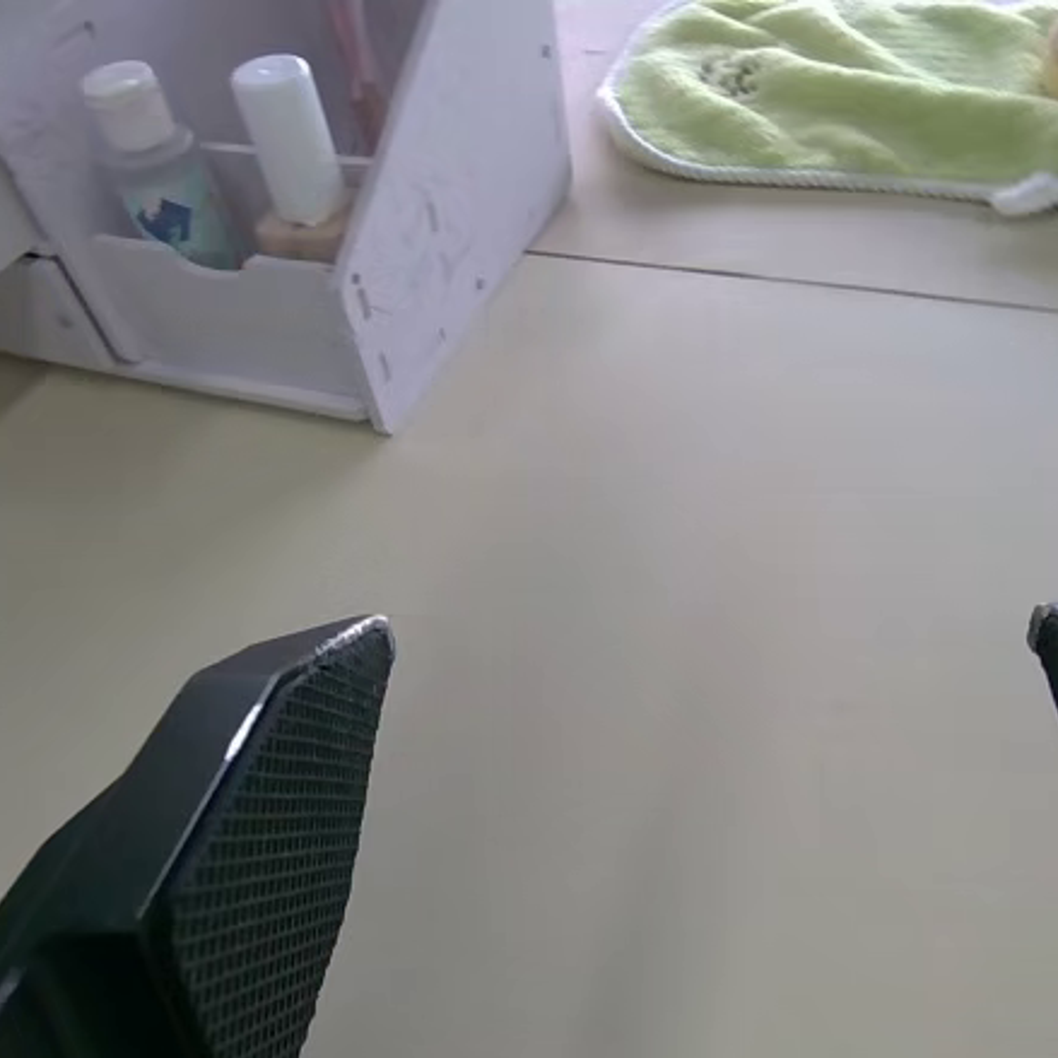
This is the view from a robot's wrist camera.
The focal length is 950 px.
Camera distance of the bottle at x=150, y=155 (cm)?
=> 30.6
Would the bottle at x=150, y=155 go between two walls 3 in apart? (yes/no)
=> yes
